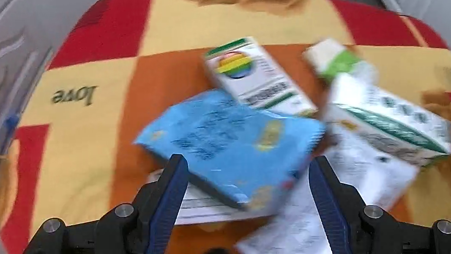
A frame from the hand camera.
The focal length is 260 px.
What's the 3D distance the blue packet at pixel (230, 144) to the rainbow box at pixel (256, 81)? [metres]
0.072m or so.
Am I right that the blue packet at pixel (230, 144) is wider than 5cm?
yes
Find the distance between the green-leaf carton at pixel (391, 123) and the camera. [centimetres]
That's 17.9cm.
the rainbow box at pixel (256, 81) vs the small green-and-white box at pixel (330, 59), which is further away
The small green-and-white box is more distant.
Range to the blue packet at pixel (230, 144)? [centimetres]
I'd estimate 16.8cm.
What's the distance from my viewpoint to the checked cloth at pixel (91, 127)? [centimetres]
21.3cm, roughly.
